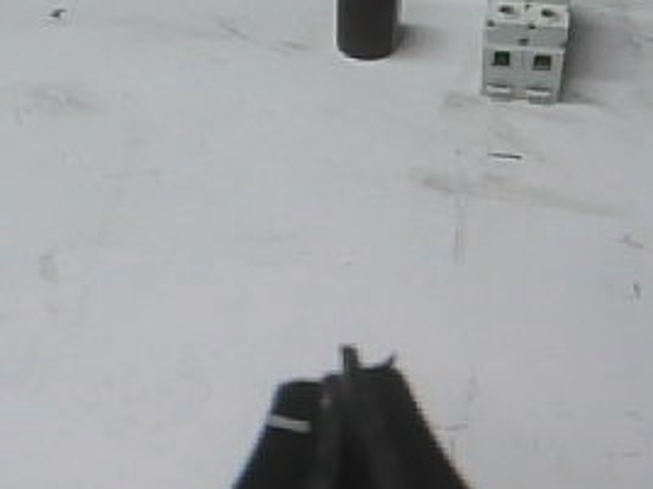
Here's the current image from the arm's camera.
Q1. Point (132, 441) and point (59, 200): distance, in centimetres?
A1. Roughly 12.8 centimetres in a straight line.

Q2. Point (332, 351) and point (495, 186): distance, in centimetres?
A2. Roughly 11.1 centimetres in a straight line.

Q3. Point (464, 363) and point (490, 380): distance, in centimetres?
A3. Roughly 1.1 centimetres in a straight line.

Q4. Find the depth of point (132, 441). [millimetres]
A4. 406 millimetres, roughly.

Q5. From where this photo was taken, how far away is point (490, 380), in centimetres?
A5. About 42.3 centimetres.

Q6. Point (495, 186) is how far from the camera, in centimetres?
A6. Estimated at 49.5 centimetres.

